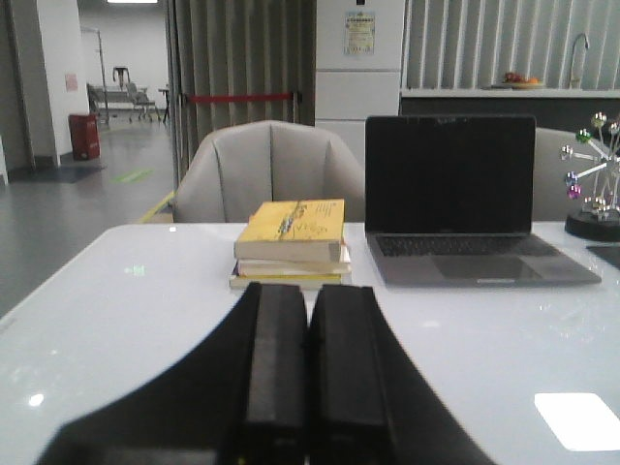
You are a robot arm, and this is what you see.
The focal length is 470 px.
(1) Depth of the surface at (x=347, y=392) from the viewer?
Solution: around 3.0 in
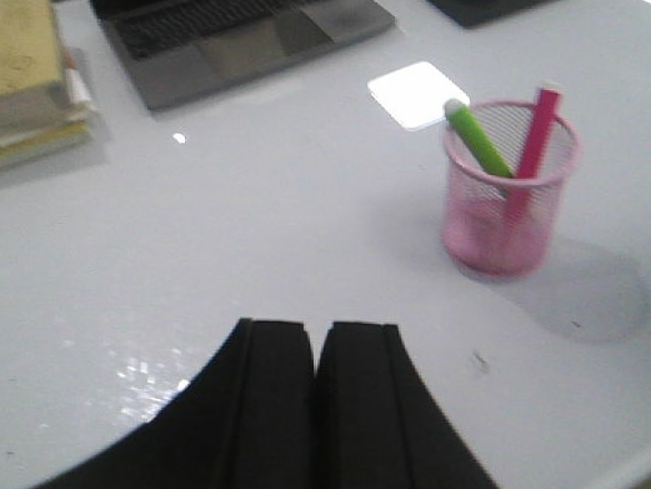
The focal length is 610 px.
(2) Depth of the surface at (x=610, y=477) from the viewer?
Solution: around 14.4 in
